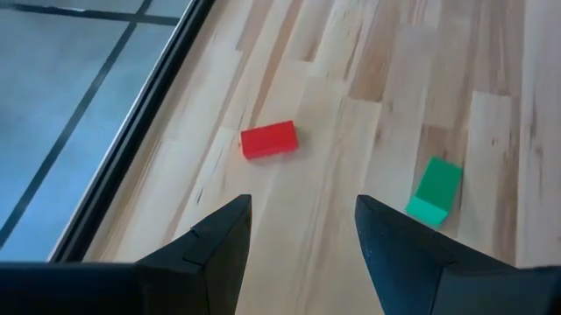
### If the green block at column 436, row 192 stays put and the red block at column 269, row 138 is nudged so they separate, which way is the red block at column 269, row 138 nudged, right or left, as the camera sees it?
left

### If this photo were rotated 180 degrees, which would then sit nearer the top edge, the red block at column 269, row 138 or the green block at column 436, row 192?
the green block

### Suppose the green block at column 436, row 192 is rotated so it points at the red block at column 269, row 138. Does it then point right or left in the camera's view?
left

